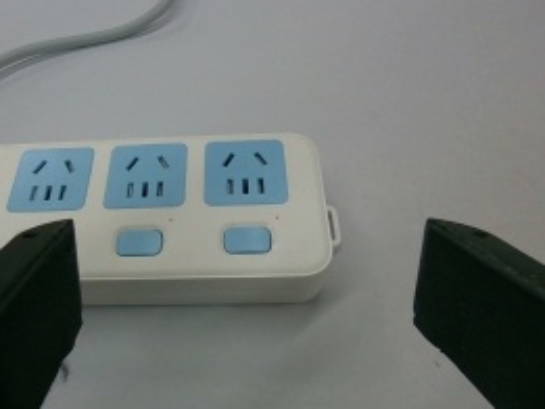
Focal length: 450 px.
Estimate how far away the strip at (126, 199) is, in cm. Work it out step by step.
Real span ≈ 7.2 cm
Edge pixels: (125, 141), (128, 304)
Apparent span = √((128 − 125)² + (304 − 141)²) = 163 px
Depth = focal length × real span / apparent span = 450 × 7.2 / 163 = 19.9 cm
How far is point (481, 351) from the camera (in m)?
0.08
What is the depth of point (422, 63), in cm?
26.8
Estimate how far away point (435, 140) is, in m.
0.23
